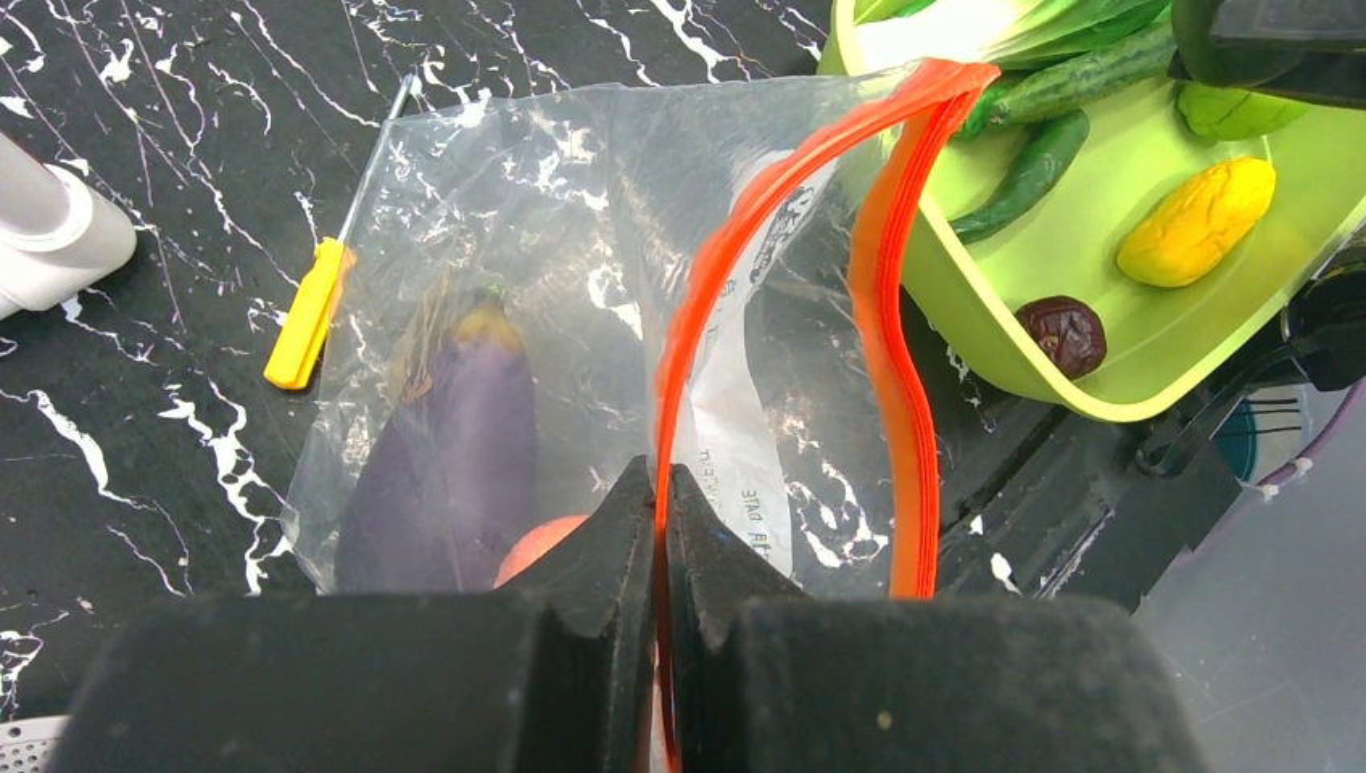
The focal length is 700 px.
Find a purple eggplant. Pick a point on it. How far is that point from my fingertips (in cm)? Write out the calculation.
Where the fingertips would meet: pixel (659, 476), depth ≈ 14.9 cm
Purple eggplant: pixel (438, 516), depth ≈ 31.9 cm
Forward = object depth - fingertip depth = 31.9 - 14.9 = 17.0 cm
Right of the fingertips ≈ -10.4 cm
Down from the fingertips ≈ 3.9 cm
Total distance = √(forward² + right² + down²) = √(17.0² + (-10.4)² + 3.9²) = 20.3 cm
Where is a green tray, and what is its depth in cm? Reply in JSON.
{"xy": [1173, 329], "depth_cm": 40.4}
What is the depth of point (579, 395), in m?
0.351
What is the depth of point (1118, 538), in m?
0.431
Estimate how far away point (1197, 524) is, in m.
0.450
